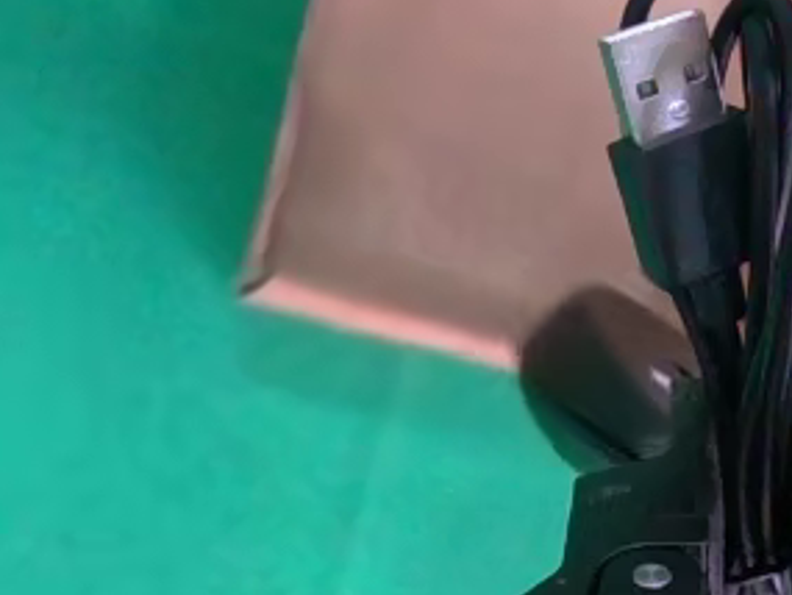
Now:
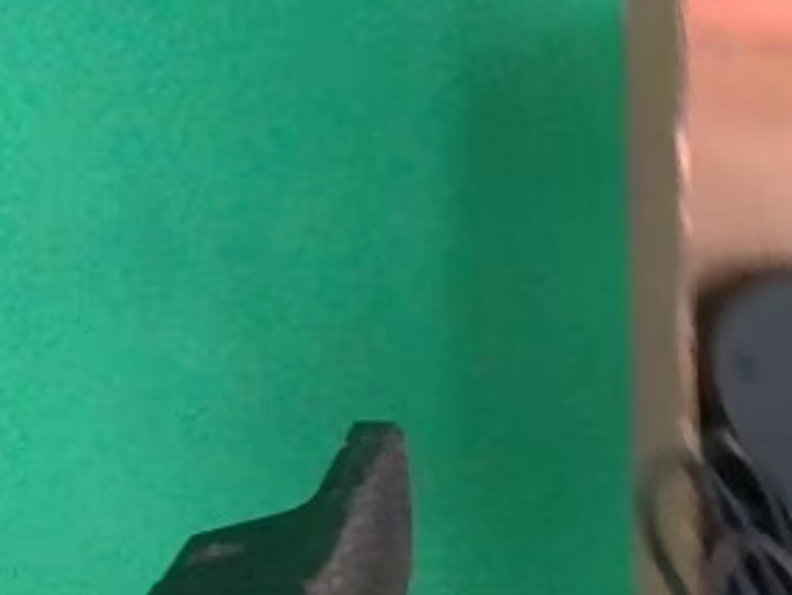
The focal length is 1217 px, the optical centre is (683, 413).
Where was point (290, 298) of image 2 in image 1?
out of view
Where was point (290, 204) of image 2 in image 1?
out of view
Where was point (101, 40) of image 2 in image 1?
out of view
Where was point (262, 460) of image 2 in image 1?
out of view
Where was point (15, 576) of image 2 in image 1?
out of view
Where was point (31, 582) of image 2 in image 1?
out of view
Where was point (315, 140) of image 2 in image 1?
out of view
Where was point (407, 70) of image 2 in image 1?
out of view
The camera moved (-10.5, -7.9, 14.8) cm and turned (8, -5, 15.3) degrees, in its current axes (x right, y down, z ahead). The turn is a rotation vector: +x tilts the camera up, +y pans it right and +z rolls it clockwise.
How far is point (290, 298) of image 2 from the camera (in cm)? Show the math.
Match in image 1: out of view, so can't triangulate
Depth by eye ≈ 26.5 cm
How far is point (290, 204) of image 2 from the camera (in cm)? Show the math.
Match in image 1: out of view, so can't triangulate
Depth by eye ≈ 26.9 cm
